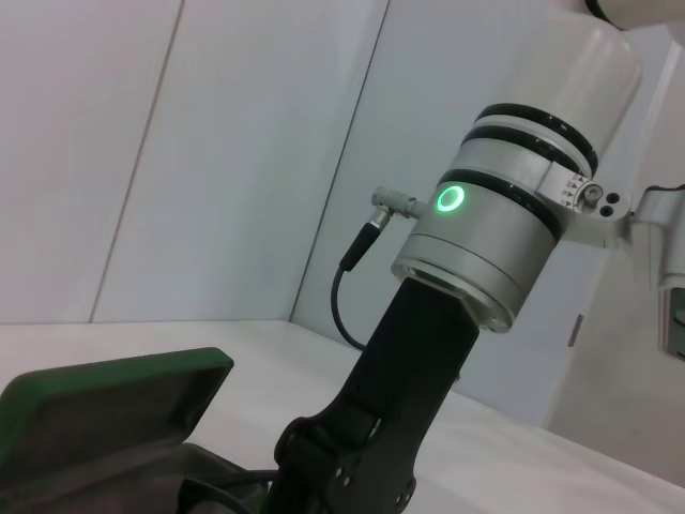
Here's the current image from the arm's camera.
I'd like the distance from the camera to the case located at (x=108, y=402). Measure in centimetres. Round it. 30 centimetres
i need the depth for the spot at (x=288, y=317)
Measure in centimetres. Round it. 98 centimetres
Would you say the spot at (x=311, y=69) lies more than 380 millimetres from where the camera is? yes
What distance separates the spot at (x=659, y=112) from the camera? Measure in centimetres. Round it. 83 centimetres
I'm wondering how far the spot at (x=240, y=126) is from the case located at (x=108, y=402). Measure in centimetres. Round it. 50 centimetres
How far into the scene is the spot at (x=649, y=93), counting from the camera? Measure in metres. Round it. 0.80 metres
